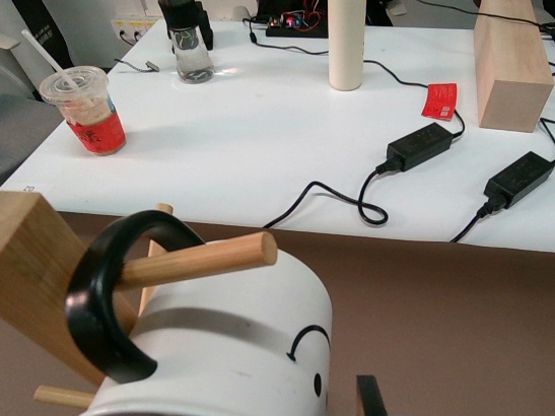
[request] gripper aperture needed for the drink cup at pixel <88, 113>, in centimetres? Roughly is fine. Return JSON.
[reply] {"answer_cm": 8}
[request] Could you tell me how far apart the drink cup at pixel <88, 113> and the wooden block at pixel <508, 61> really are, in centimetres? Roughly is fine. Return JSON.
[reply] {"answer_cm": 70}
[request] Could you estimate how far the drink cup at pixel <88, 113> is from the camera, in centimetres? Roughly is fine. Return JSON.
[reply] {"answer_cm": 62}
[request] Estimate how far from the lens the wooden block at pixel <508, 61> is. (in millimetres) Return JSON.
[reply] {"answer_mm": 675}
